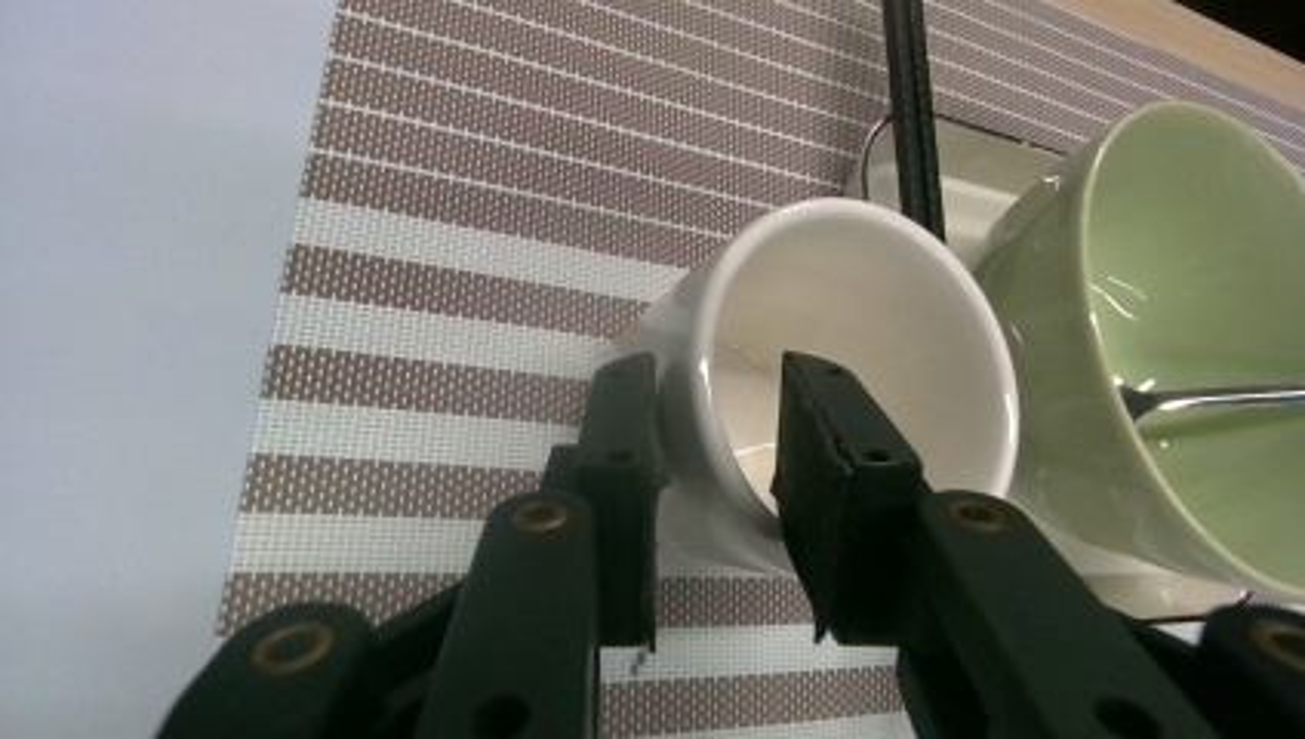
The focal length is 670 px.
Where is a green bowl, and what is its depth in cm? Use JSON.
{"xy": [1143, 269], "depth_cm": 21.0}
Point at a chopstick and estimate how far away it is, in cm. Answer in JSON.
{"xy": [912, 93], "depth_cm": 19.7}
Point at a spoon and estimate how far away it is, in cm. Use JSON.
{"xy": [1143, 401], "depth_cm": 18.6}
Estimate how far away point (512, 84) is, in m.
0.173
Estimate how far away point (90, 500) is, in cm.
12.1
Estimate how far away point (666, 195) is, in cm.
18.3
